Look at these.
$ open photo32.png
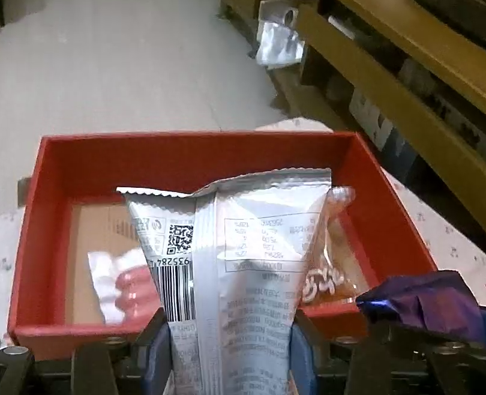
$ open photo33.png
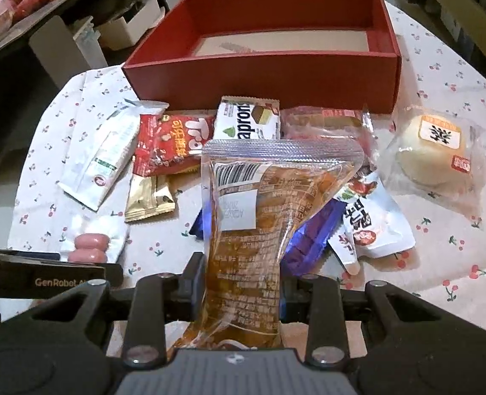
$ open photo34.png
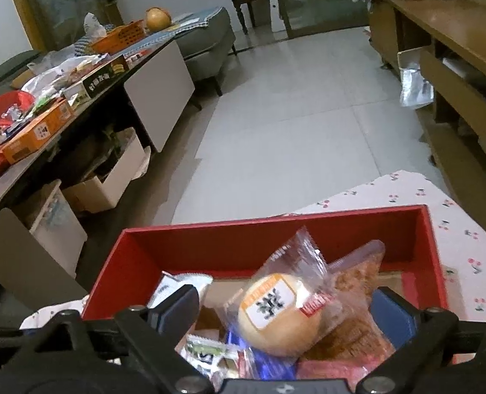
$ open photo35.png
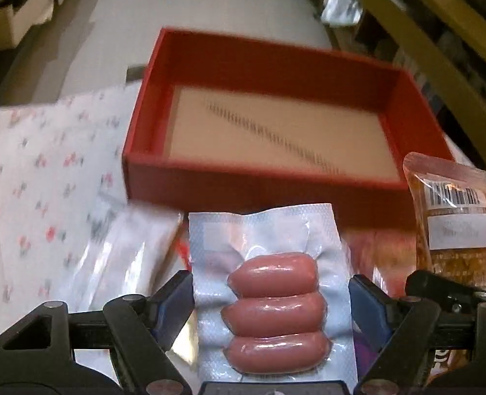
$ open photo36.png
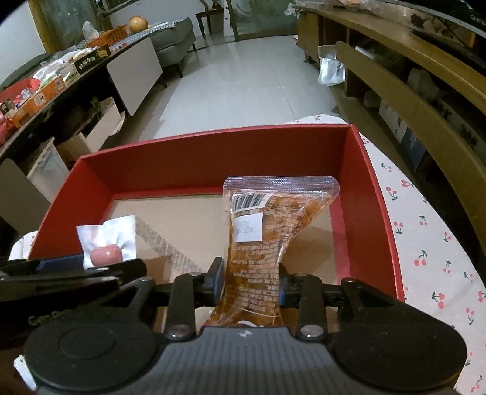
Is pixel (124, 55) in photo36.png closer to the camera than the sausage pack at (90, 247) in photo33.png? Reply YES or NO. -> NO
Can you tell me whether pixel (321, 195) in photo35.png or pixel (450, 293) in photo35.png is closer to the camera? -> pixel (450, 293) in photo35.png
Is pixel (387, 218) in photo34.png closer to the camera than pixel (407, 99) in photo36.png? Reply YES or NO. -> YES
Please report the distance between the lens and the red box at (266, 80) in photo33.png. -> 28.4 cm
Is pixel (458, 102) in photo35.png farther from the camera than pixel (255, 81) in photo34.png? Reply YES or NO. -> NO
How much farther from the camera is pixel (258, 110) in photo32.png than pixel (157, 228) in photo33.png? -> 84.3 cm
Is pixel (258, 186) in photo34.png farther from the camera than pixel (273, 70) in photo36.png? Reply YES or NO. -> NO
